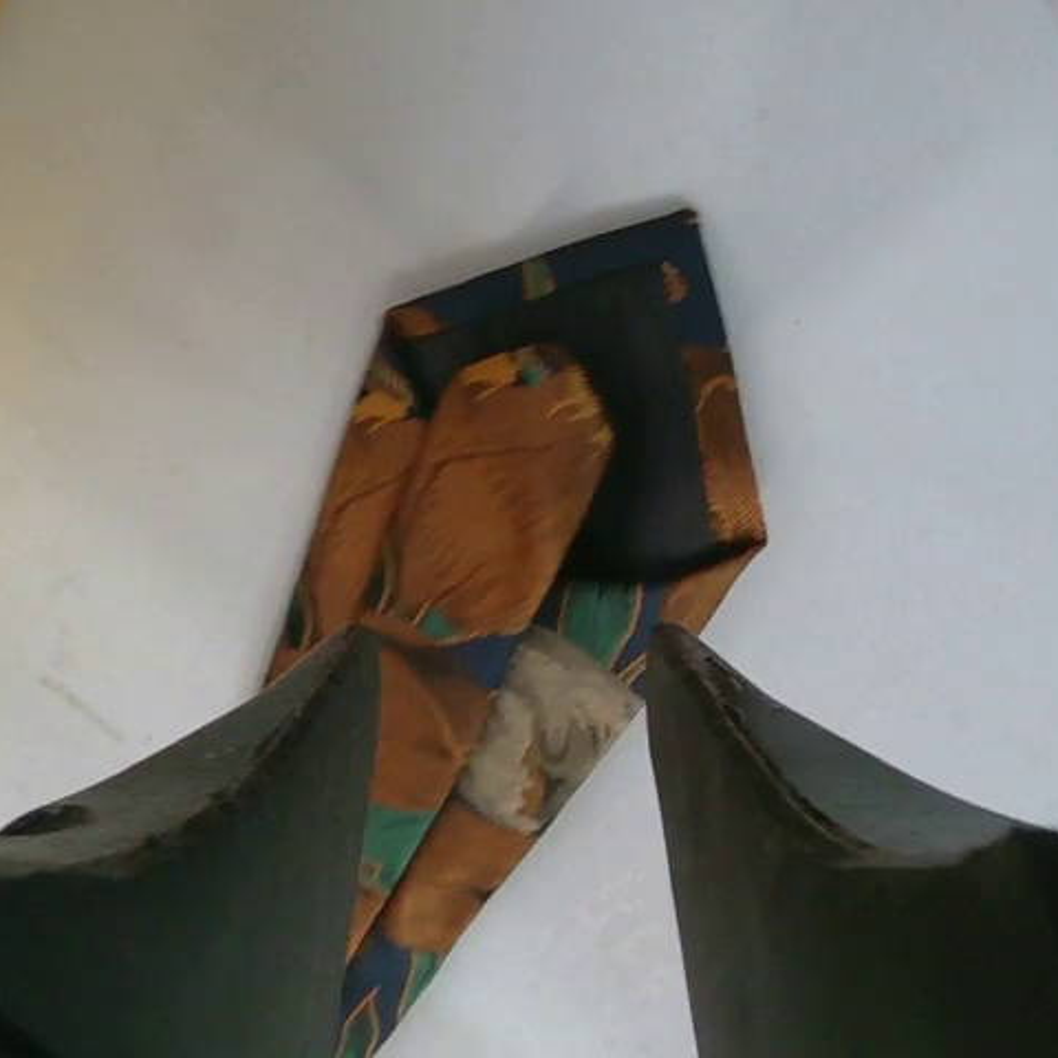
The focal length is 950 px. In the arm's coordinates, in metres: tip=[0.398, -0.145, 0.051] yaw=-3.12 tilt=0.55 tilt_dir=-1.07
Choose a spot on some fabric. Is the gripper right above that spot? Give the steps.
Fabric: pixel (541, 523)
Where the gripper would land: (549, 574)
Offset right in the picture ≈ -0.001 m
Offset up in the picture ≈ 0.010 m
Picture right, in the arm's axes = (cos(yaw), sin(yaw)) = (cos(-3.12), sin(-3.12)) = (-1.000, -0.022)
Picture up, in the arm's axes = (-sin(yaw), cos(yaw)) = (0.022, -1.000)
Move = offset right · picture right + offset up · picture up = -0.001 · (-1.000, -0.022) + 0.010 · (0.022, -1.000) = (0.001, -0.010) m
Goal = tip + move = (0.398, -0.145) + (0.001, -0.010) = (0.399, -0.155) m
Distance to move = √(0.001² + (-0.010)²) = 0.010 m
Lined up (within 0.02 m)? 0.010 < 0.02, so yes
